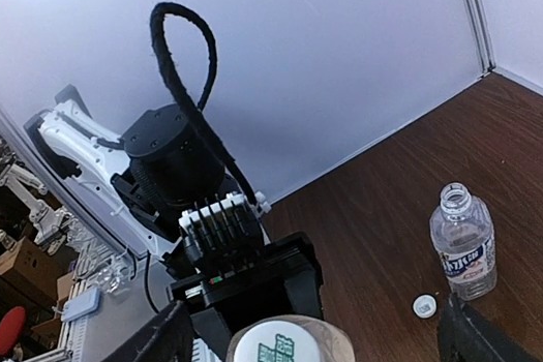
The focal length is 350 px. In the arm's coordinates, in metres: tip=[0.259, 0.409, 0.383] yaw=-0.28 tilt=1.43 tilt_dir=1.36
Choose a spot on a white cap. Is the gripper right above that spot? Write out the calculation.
White cap: pixel (278, 354)
Spot straight below the gripper: (330, 336)
Gap right in the image ~ -0.015 m
Gap up in the image ~ -0.004 m
Image right, in the arm's axes = (cos(yaw), sin(yaw)) = (cos(-0.28), sin(-0.28)) = (0.961, -0.276)
Image up, in the arm's axes = (-sin(yaw), cos(yaw)) = (0.276, 0.961)
Move = gap right * image right + gap up * image up = -0.015 * (0.961, -0.276) + (-0.004) * (0.276, 0.961) = (-0.016, 0.000) m
Target = tip + move = (0.259, 0.409) + (-0.016, 0.000) = (0.243, 0.409) m
Length of the move = sqrt((-0.016)**2 + 0.000**2) = 0.016 m
Lined up (within 0.02 m)? 0.016 < 0.02, so yes
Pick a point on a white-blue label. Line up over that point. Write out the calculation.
White-blue label: pixel (462, 267)
Spot straight below the gripper: (330, 336)
Gap right in the image ~ 0.061 m
Gap up in the image ~ 0.159 m
Image right, in the arm's axes = (cos(yaw), sin(yaw)) = (cos(-0.28), sin(-0.28)) = (0.961, -0.276)
Image up, in the arm's axes = (-sin(yaw), cos(yaw)) = (0.276, 0.961)
Move = gap right * image right + gap up * image up = 0.061 * (0.961, -0.276) + 0.159 * (0.276, 0.961) = (0.103, 0.136) m
Target = tip + move = (0.259, 0.409) + (0.103, 0.136) = (0.362, 0.545) m
Length of the move = sqrt(0.103**2 + 0.136**2) = 0.171 m
Lined up before moving (within 0.02 m)? 0.171 >= 0.02, so no
